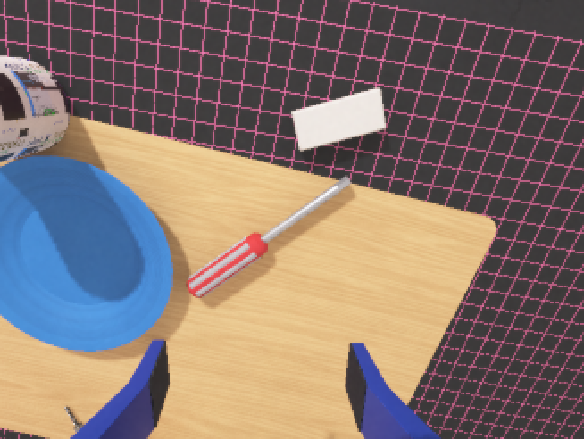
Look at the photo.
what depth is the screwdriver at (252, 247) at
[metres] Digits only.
0.308

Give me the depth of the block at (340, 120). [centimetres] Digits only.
28.5

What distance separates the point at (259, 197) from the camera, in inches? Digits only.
12.4

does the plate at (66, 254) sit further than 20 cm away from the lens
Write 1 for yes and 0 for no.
1

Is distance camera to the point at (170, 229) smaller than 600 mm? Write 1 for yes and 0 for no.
1

